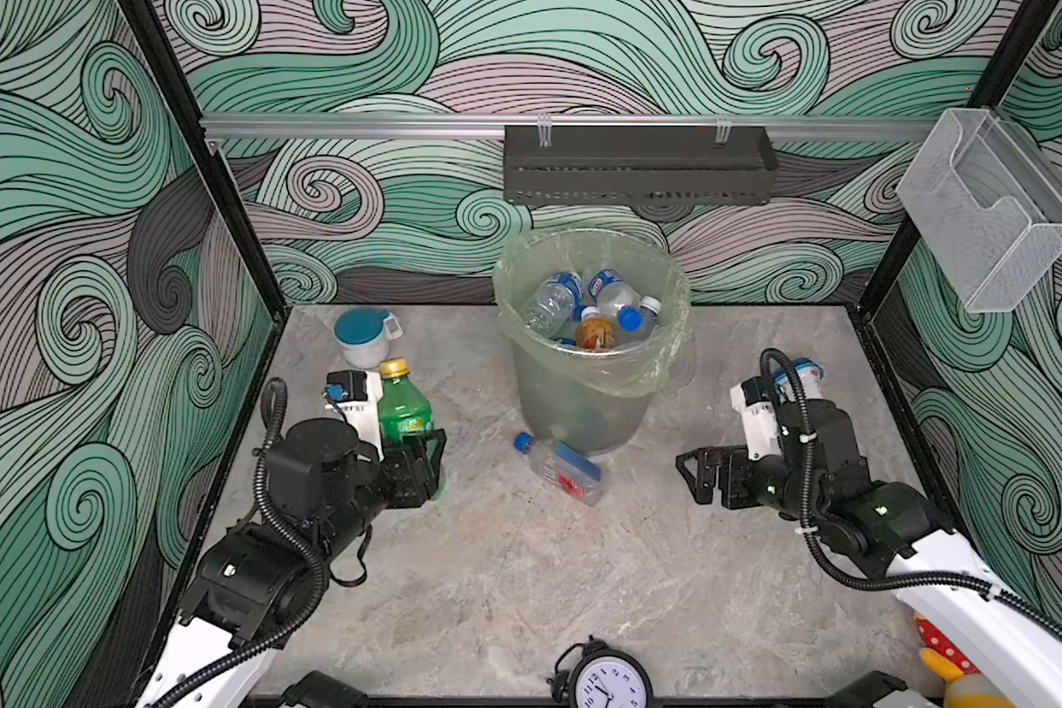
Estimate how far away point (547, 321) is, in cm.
88.5
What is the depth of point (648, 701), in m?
0.751
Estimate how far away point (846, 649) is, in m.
0.824
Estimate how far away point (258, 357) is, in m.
1.210
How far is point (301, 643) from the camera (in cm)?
82.2
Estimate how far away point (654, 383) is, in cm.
83.0
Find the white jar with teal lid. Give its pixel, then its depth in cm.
(364, 334), 109.5 cm
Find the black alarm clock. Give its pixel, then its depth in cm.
(611, 696), 76.3 cm
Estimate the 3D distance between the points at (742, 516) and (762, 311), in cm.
46.5
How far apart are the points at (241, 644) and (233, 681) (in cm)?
2.8
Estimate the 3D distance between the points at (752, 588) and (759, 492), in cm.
28.2
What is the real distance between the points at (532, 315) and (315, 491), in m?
0.465
